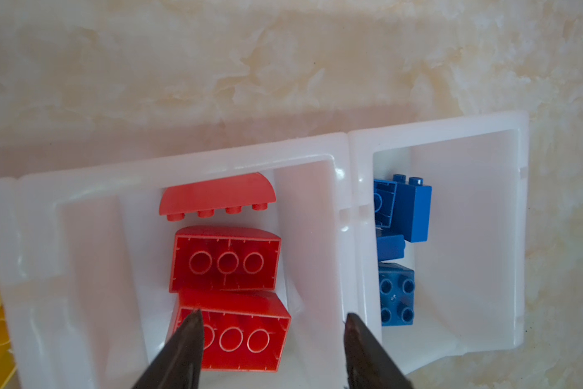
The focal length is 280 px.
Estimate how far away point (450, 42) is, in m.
0.237
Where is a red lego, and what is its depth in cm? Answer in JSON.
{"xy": [247, 318], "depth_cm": 15.4}
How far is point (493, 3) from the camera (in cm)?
24.8
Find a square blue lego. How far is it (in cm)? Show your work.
Position in the image: (412, 196)
Endpoints: (409, 240), (413, 177)
Apparent span = √((413 − 409)² + (240 − 177)²) = 63 px
True span ≈ 4.3 cm
Distance from the camera = focal length × true span / apparent span = 280 × 4.3 / 63 = 19.1 cm
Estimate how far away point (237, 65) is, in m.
0.182
